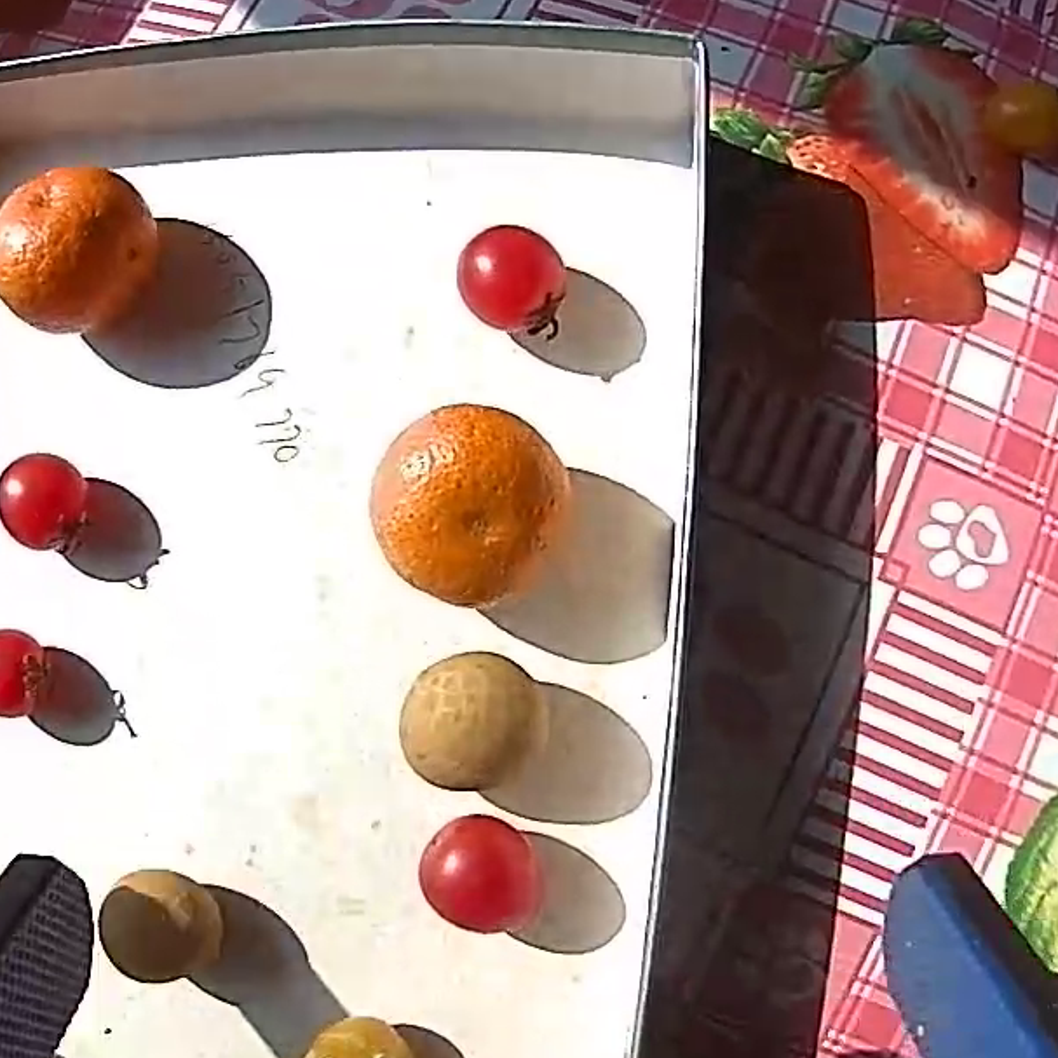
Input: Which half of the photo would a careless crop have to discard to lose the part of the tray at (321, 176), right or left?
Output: left
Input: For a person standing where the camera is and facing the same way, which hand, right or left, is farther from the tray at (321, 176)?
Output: right
